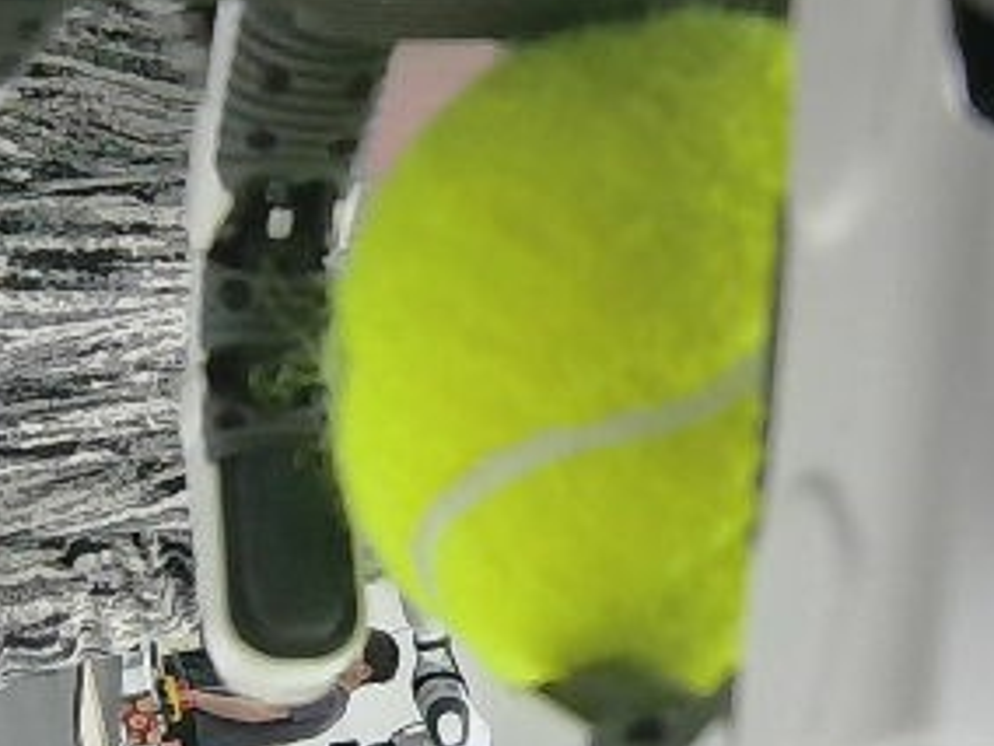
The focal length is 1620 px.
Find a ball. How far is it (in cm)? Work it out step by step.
Position in the image: (547, 344)
Endpoints: (520, 684), (578, 32)
Size in the image = √((578 - 520)² + (684 - 32)²) = 655 px
Actual size ≈ 4.2 cm
Depth = focal length × actual size / size in the image = 1620 × 4.2 / 655 = 10.4 cm
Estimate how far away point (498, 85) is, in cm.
10.4
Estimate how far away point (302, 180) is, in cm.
19.0
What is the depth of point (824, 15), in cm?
7.4
